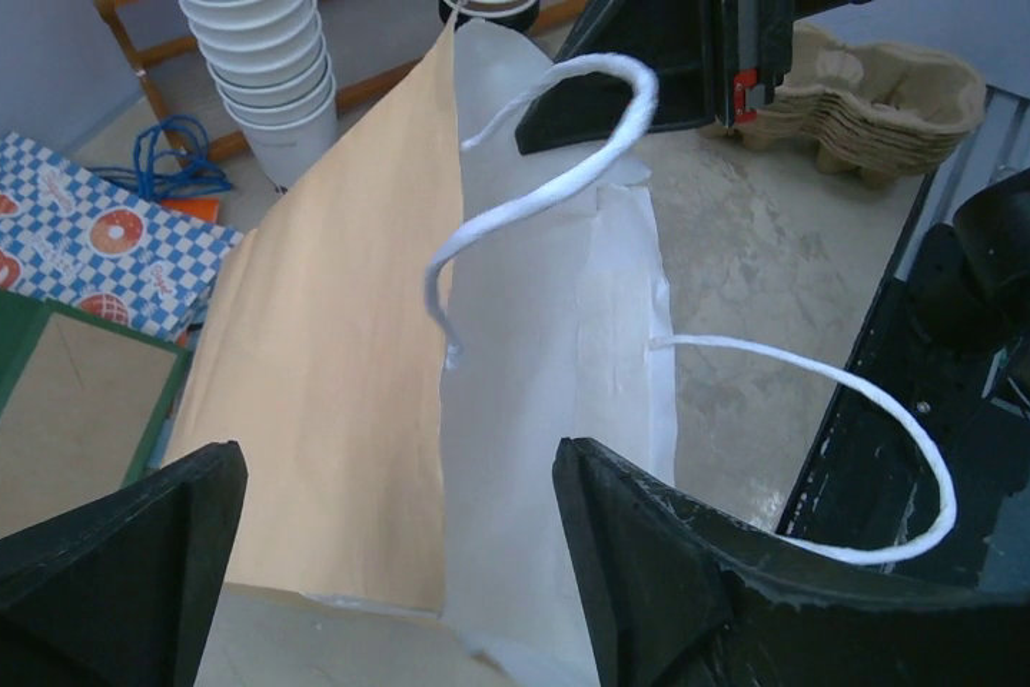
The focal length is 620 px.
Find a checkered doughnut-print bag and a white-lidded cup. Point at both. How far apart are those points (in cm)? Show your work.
Checkered doughnut-print bag: at (56, 236), depth ≈ 50.7 cm
White-lidded cup: at (292, 143), depth ≈ 48.1 cm
Offset across the image ≈ 21.4 cm
Depth offset = 50.7 − 48.1 = 2.6 cm
Distance = √(offset across the image² + depth offset²) = √(21.4² + 2.6²) = 21.6 cm
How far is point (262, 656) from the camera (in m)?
0.397
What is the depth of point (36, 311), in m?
0.457
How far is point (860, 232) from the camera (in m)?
0.533
